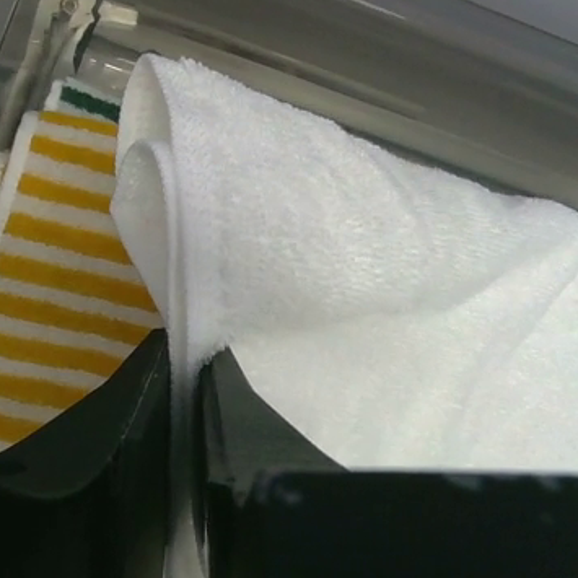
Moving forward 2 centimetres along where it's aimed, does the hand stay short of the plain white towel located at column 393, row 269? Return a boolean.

true

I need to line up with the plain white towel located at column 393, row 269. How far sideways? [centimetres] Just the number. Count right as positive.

+6.0

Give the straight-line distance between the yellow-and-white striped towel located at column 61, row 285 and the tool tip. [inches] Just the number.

4.7

